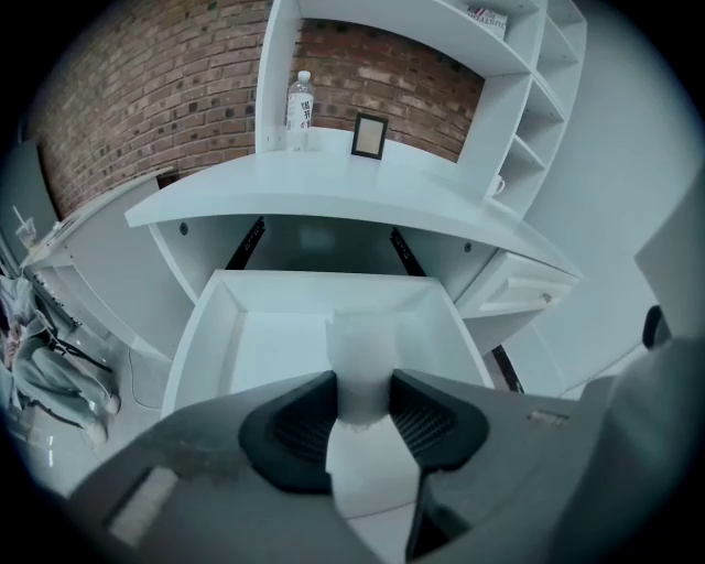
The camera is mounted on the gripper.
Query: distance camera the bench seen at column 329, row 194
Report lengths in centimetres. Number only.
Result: 10.3
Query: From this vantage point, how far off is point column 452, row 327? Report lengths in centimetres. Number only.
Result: 20.7
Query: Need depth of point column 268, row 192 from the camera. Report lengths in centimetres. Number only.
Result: 9.4
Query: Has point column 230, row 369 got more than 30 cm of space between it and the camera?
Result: no
